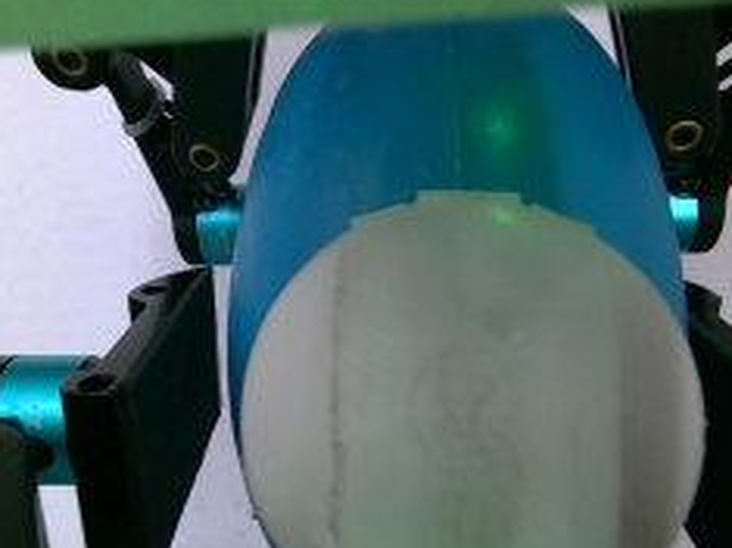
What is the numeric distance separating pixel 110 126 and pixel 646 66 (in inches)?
11.88

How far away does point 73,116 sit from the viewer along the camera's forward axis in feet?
1.158

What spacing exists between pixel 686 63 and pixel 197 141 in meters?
0.082

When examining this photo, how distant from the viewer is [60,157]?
353mm

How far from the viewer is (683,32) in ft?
0.351

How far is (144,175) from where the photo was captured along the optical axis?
1.140 ft

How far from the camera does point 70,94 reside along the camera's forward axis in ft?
1.161

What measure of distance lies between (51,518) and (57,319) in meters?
0.106

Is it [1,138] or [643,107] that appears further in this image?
[1,138]

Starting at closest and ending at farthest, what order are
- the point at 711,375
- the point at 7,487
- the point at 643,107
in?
the point at 7,487 → the point at 711,375 → the point at 643,107

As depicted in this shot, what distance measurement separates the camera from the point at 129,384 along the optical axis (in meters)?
0.075

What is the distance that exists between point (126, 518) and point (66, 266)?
0.999 feet

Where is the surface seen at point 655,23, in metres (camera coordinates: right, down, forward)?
(0.045, -0.039, 0.107)

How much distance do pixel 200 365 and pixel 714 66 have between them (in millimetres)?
93

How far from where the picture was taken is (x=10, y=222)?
0.355 metres

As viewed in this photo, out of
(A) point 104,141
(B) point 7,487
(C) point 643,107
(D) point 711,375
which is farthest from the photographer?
(A) point 104,141

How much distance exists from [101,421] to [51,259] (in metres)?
0.311

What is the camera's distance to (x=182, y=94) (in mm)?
116

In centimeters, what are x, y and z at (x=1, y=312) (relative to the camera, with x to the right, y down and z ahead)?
(-19.5, 2.1, 35.5)

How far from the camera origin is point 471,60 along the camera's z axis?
0.078m

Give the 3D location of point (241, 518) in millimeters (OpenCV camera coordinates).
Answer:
(-64, 125, 338)

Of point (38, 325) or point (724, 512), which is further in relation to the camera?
point (38, 325)

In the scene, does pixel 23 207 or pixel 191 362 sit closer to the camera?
pixel 191 362
